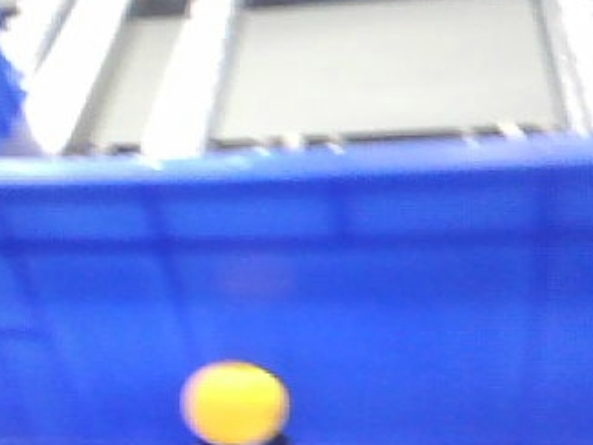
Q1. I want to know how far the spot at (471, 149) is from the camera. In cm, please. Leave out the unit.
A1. 32.0

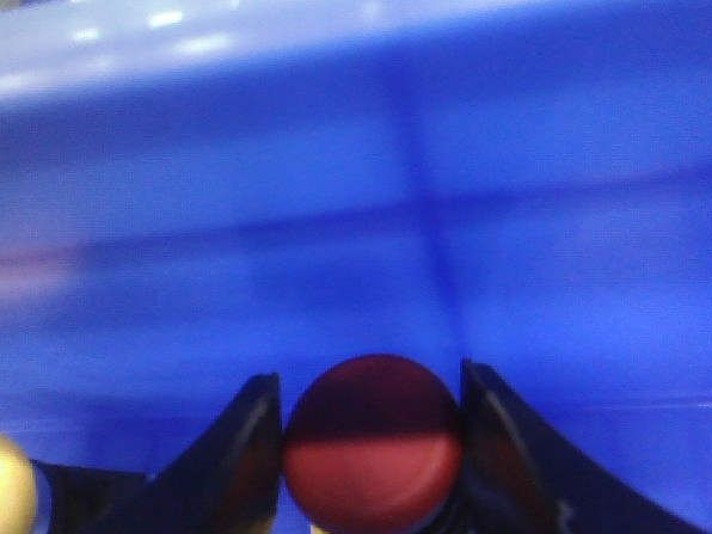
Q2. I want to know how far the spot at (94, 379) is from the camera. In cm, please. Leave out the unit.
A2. 17.2

